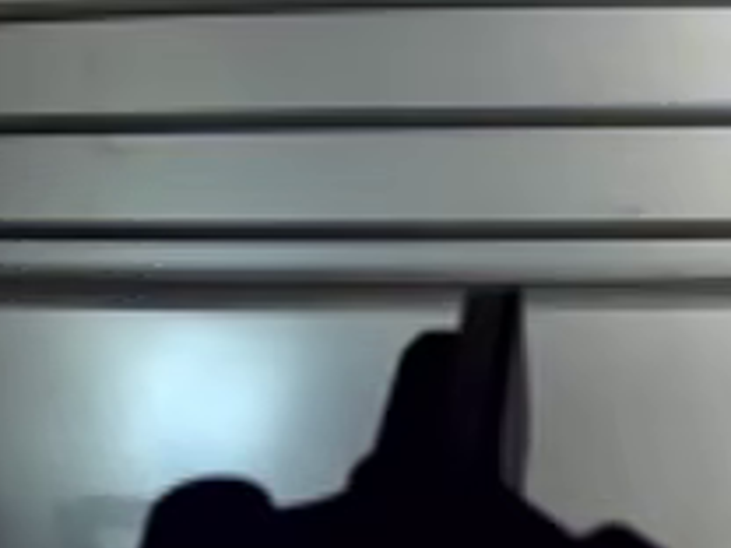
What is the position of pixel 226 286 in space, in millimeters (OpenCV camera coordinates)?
(-60, 6, 586)

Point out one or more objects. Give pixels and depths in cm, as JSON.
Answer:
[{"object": "table", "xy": [683, 47], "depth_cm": 50.5}]

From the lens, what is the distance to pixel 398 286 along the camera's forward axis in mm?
574

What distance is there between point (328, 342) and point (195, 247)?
0.232 ft

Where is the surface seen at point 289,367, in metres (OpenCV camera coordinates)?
(-0.033, 0.040, 0.588)

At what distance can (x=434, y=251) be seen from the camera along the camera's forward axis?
56.4 cm

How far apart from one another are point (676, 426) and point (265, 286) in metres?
0.188

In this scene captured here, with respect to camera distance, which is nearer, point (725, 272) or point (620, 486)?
point (725, 272)

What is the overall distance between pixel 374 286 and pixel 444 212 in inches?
1.84

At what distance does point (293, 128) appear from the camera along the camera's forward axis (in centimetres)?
55.1

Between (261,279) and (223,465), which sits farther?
(223,465)

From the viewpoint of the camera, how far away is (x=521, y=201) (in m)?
0.547

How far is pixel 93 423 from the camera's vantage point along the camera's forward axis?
2.033 feet

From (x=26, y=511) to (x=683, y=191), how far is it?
356 mm

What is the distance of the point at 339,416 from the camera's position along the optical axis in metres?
0.598

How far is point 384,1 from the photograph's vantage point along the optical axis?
0.521 m

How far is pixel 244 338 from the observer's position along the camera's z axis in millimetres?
584

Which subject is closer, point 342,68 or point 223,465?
point 342,68
